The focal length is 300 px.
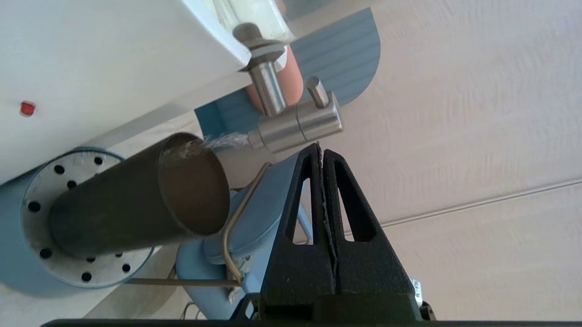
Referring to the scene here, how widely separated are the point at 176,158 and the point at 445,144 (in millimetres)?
1023

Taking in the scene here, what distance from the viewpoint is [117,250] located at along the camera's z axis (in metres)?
0.220

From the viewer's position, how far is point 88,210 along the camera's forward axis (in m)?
0.205

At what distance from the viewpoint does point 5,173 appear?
0.221 m

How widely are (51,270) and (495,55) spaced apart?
113.1cm

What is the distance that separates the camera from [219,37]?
0.133 m

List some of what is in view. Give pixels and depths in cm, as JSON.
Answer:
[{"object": "tap", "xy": [295, 127], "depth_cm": 18.8}]

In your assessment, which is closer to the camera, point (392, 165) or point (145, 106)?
point (145, 106)

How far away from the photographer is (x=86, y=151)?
26.7 cm

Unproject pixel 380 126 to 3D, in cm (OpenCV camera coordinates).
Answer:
(31.4, -15.1, 106.5)

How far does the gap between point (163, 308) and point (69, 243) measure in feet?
3.937

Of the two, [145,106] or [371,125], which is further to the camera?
[371,125]

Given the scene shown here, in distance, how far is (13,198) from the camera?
0.724ft

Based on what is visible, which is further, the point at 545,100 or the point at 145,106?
the point at 545,100

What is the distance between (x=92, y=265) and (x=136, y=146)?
19.4 cm

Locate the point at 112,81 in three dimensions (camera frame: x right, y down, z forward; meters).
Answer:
(-0.090, -0.043, 0.146)

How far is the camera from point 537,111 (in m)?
0.929

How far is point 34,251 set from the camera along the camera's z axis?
214 mm
